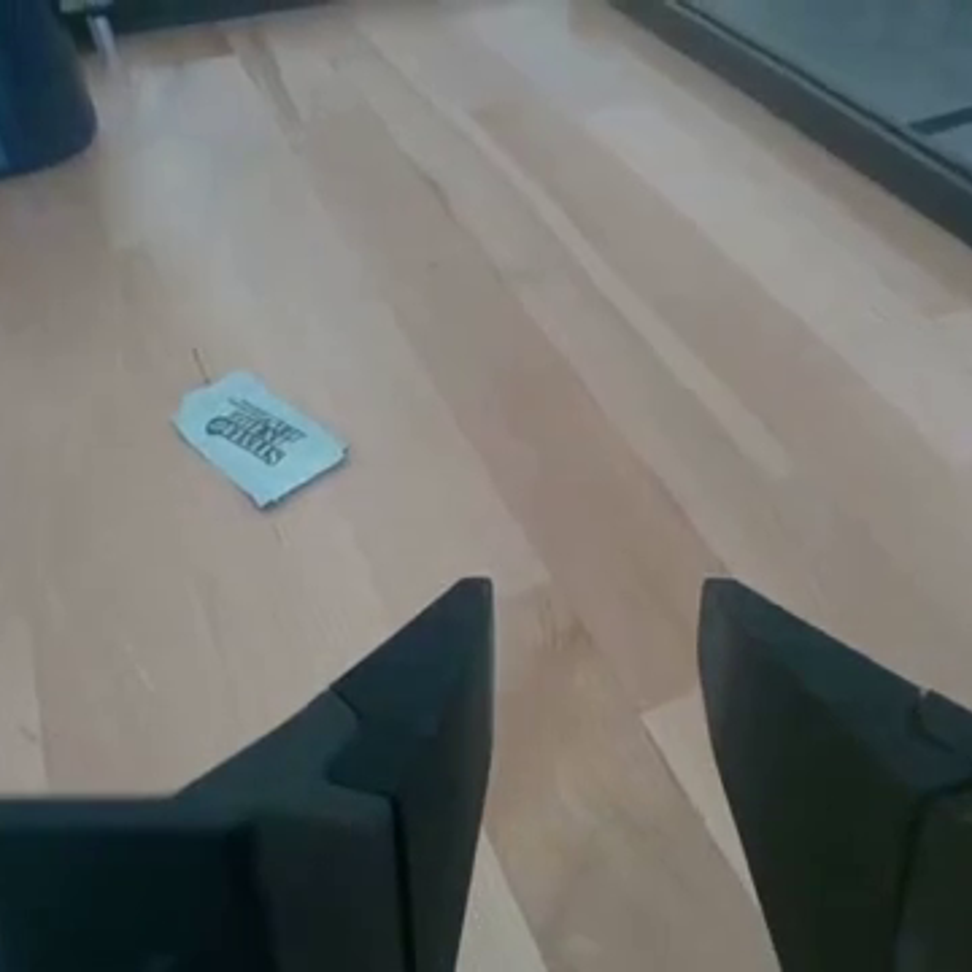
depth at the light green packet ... 0.30 metres
